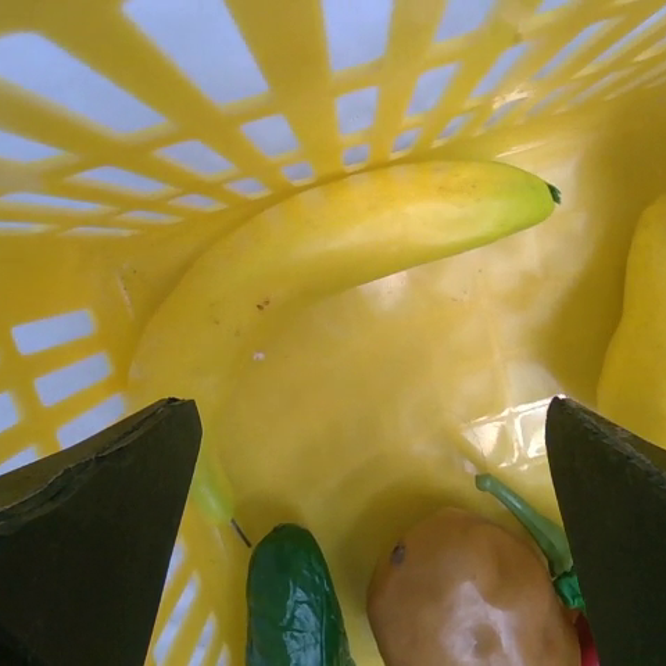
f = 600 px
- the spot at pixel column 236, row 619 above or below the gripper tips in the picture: below
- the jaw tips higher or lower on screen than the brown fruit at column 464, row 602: higher
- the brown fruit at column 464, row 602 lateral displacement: right by 3.3 cm
